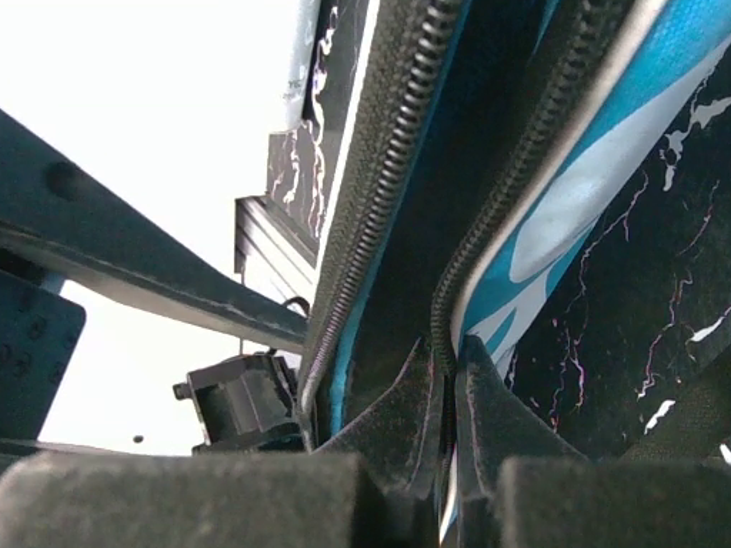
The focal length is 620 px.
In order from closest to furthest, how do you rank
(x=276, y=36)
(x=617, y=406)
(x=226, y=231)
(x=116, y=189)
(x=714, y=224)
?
(x=714, y=224)
(x=617, y=406)
(x=276, y=36)
(x=116, y=189)
(x=226, y=231)

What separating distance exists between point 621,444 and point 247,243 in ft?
1.759

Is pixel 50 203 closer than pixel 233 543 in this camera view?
No

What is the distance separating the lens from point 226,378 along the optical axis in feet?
1.499

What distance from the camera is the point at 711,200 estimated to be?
23.9 cm

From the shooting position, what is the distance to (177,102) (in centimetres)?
64.9

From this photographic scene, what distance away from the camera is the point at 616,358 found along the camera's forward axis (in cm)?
29.6

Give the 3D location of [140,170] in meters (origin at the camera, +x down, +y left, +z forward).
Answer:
(-0.106, 0.225, 0.667)

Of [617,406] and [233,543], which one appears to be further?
[617,406]

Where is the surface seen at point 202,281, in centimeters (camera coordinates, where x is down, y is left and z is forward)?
(0.2, 3.7, 15.2)

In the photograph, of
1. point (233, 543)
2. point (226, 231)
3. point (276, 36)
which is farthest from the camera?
point (226, 231)

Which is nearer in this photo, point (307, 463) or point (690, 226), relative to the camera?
point (307, 463)

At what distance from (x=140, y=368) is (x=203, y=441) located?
1.202 ft

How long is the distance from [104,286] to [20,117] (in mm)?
526

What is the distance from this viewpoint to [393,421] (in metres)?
0.091

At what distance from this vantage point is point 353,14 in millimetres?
467

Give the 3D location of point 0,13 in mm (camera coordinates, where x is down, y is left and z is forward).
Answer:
(-214, 295, 550)

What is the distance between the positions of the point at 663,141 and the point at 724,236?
50mm

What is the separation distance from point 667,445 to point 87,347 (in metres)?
0.639

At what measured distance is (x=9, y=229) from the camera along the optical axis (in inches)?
5.10

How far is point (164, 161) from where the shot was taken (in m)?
0.673

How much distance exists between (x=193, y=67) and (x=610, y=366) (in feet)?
1.690

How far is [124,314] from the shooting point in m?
0.734
